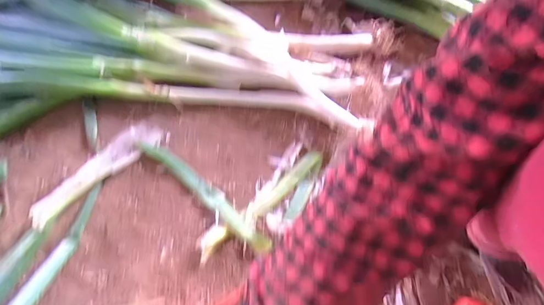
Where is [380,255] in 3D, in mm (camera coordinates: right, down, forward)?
(76, 72, 225)

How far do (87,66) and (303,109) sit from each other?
374mm

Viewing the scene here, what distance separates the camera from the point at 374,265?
226 mm

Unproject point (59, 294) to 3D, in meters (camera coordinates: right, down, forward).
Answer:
(-0.273, 0.183, 0.411)

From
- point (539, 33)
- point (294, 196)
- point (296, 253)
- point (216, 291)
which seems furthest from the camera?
point (294, 196)

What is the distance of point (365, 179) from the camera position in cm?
21.2

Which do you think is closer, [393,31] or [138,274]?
[138,274]

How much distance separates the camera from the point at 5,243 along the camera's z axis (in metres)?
0.45

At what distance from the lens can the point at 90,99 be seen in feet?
1.71

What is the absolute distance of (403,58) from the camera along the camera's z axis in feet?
1.99

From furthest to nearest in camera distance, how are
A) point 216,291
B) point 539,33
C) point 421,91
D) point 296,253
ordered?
1. point 216,291
2. point 296,253
3. point 421,91
4. point 539,33

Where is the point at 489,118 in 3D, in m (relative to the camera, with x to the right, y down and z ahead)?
(0.108, -0.017, 0.159)

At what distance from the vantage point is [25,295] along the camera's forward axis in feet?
1.20

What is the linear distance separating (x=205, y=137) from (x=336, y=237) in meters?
0.34

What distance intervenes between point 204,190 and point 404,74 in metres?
0.41

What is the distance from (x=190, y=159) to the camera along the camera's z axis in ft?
1.65

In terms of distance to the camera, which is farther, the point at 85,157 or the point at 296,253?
the point at 85,157

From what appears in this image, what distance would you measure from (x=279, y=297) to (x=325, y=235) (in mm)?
59

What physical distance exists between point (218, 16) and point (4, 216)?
46.2 centimetres

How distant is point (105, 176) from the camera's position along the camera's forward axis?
0.47 metres

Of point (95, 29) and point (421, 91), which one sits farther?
point (95, 29)

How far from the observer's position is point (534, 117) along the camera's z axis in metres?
0.15

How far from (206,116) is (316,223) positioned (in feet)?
1.13
